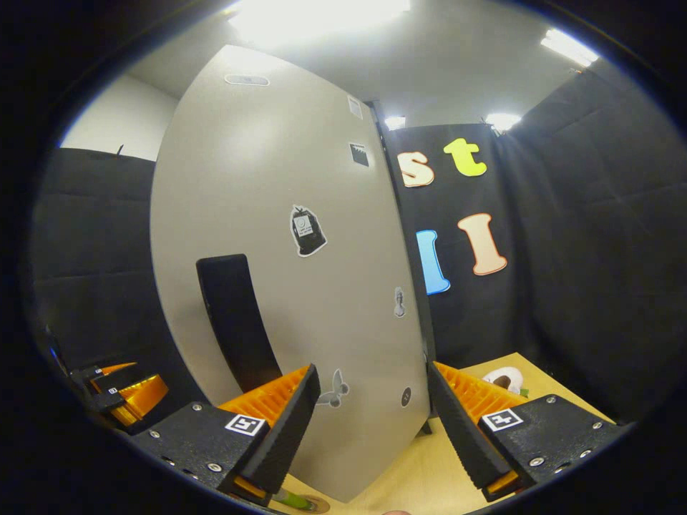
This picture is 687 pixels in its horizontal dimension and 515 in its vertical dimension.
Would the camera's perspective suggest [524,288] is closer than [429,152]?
Yes

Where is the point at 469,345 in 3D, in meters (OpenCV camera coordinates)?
(0.520, 0.419, 0.789)

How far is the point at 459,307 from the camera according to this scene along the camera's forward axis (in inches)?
32.58

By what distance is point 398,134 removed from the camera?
1033 millimetres

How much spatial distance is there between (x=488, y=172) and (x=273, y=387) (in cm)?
121.7

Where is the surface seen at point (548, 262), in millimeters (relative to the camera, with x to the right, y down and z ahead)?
(838, 19, 665)

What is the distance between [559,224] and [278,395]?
41.45 inches

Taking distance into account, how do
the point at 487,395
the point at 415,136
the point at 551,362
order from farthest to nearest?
the point at 415,136 → the point at 551,362 → the point at 487,395

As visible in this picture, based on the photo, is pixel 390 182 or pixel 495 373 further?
pixel 495 373

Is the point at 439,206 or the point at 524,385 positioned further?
the point at 439,206

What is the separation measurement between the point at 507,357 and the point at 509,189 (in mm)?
865

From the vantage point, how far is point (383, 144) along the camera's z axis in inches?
14.64

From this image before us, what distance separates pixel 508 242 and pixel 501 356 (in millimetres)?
584

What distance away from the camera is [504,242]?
0.82 metres

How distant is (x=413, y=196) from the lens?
95.5 centimetres

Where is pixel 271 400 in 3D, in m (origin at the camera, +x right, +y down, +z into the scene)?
(-0.041, 0.084, 0.094)

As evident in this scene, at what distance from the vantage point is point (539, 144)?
60.8cm

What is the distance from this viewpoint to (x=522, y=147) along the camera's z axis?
28.64 inches

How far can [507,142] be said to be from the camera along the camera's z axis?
0.82 metres

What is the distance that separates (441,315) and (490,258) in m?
0.35

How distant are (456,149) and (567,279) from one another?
0.88 metres

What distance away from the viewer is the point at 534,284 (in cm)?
72.7

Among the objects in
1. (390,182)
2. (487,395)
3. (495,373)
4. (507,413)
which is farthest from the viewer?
(495,373)
